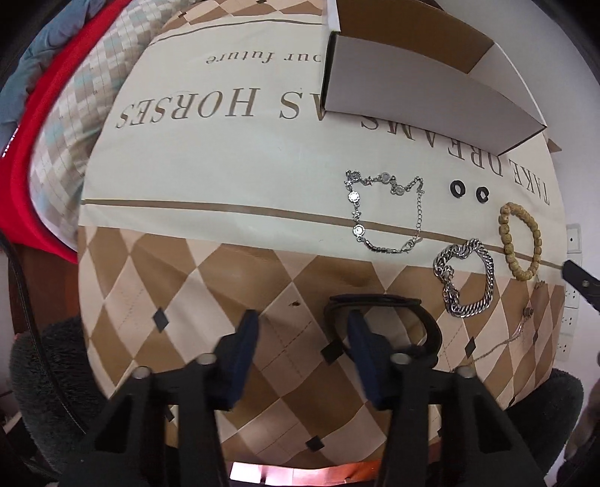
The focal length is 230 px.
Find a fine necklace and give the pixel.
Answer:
(528, 311)

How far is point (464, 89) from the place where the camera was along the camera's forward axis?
9.0 centimetres

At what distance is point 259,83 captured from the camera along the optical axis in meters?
0.145

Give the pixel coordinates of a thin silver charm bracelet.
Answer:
(386,209)

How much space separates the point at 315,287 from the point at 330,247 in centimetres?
2.6

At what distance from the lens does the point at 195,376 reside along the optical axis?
0.219 feet

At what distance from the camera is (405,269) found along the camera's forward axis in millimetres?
140

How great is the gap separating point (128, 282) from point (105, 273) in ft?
0.098

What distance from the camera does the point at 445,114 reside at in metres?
0.123

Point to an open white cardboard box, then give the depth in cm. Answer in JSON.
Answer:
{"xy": [423, 82], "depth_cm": 9.8}

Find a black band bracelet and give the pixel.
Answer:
[390, 318]

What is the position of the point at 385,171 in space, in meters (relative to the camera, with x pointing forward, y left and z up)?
(0.144, -0.057, 0.057)

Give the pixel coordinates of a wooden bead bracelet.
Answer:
(519,239)

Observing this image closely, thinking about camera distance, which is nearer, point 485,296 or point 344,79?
point 344,79

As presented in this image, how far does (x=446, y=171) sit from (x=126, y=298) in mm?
263

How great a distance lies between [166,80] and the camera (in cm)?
14.4

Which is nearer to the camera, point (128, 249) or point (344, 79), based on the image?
point (344, 79)

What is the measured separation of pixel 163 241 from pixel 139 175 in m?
0.062

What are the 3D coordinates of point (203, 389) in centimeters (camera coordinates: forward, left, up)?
(6.1, 3.3, -4.4)

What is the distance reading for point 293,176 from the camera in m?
0.141

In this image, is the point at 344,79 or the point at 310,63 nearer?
the point at 344,79

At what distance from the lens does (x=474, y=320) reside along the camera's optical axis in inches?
5.54

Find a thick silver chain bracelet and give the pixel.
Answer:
(464, 277)
